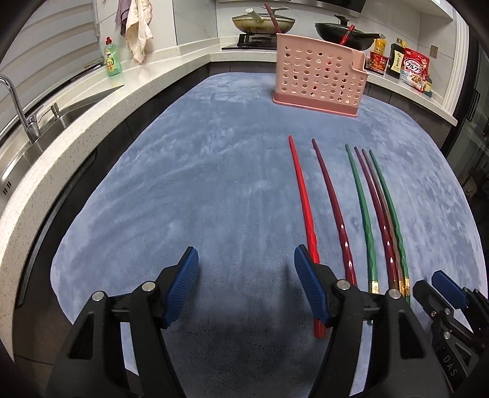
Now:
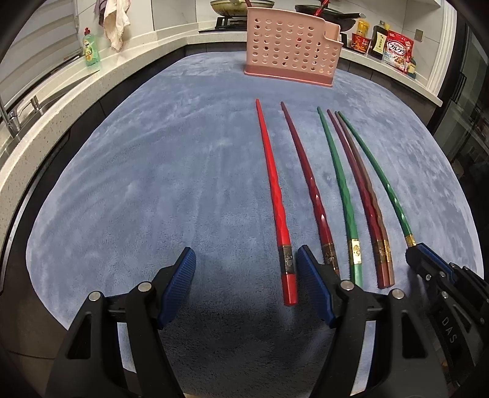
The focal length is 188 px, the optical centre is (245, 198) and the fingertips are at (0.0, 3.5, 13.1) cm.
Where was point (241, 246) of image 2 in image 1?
[281, 289]
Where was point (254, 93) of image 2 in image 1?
[287, 128]
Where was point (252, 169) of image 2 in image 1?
[290, 215]
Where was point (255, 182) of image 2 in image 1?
[293, 229]
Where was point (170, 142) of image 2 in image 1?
[210, 181]
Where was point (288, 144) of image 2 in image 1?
[321, 188]
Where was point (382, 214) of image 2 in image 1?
[399, 255]
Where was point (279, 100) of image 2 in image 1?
[310, 137]
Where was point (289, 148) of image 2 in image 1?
[322, 193]
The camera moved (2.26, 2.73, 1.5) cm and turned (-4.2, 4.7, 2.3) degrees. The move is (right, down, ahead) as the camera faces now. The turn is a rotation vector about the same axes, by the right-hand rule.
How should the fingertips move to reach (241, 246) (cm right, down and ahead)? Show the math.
In image 1: (281, 289)
Lens distortion: too large to triangulate
Estimated depth ≈ 12.4 cm
Right of the camera = (x - centre x) · depth / focal length = (241 - 245) · 12.4 / 188 = -0.3 cm
Down from the camera = (y - centre y) · depth / focal length = (246 - 198) · 12.4 / 188 = 3.2 cm
Offset = (right, down, depth) - fingertips = (-0.3, 3.2, 12.4) - (0.0, 3.5, 13.1) = (-0.3, -0.3, -0.7) cm
Between the fingers? yes
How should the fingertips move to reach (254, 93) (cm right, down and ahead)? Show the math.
In image 1: (287, 128)
Lens distortion: too large to triangulate
Estimated depth ≈ 25.5 cm
Right of the camera ≈ 1.5 cm
Down from the camera ≈ -16.0 cm
Offset = (right, down, depth) - fingertips = (1.5, -16.0, 25.5) - (0.0, 3.5, 13.1) = (1.5, -19.5, 12.4) cm
Between the fingers? no
